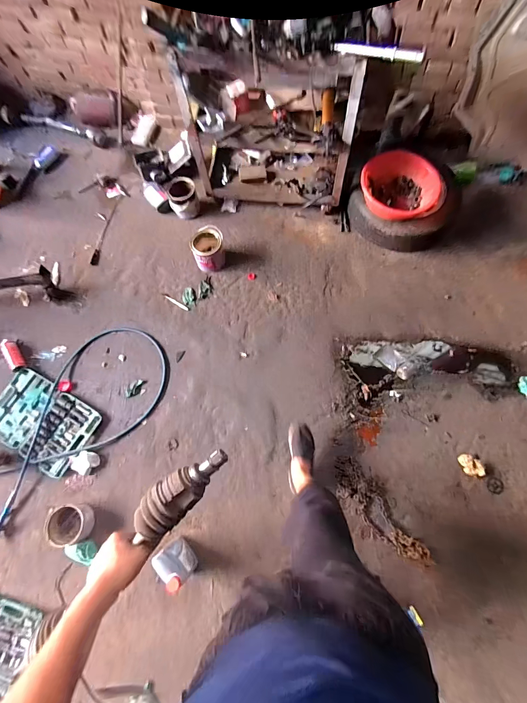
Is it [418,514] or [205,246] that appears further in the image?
[205,246]

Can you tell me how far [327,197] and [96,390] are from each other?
59.55 inches

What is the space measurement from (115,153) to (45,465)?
1880 millimetres

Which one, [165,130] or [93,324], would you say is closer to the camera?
[93,324]

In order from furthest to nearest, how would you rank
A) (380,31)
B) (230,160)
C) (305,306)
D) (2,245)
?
1. (2,245)
2. (230,160)
3. (305,306)
4. (380,31)

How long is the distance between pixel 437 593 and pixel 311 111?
2.053 meters

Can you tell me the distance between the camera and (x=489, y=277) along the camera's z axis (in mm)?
1610

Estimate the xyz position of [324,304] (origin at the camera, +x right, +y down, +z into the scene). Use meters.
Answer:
(0.310, -0.241, 1.646)

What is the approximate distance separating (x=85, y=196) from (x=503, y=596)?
9.191 ft

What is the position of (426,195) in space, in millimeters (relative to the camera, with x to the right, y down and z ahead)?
(784, -749, 1545)

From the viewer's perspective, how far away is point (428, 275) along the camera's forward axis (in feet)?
5.501

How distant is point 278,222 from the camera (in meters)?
1.886

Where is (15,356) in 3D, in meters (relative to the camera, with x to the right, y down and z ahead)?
(-1.207, 0.024, 1.565)

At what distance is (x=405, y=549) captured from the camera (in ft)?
4.121

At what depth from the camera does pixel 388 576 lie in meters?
1.234

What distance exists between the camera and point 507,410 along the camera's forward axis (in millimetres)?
1423

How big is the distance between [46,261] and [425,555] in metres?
2.297

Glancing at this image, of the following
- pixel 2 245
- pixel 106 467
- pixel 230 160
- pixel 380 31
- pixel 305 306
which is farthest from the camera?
pixel 2 245

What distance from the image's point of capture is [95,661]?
3.791 ft

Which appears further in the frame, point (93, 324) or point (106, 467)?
point (93, 324)

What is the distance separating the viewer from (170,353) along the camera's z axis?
1.608 m

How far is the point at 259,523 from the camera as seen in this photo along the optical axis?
1332 millimetres

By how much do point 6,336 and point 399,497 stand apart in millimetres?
2023
